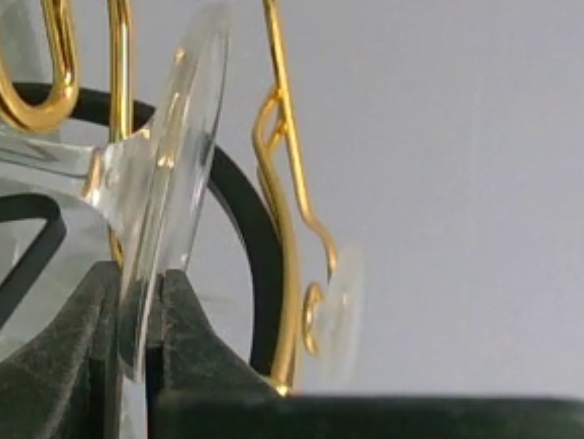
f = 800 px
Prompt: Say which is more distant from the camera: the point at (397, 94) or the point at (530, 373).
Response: the point at (530, 373)

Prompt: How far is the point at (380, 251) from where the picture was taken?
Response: 21.7 inches

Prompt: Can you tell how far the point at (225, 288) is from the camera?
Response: 24.3 inches

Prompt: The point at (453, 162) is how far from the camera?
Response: 19.5 inches

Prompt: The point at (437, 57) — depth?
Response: 18.2 inches

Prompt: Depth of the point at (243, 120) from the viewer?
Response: 20.6 inches

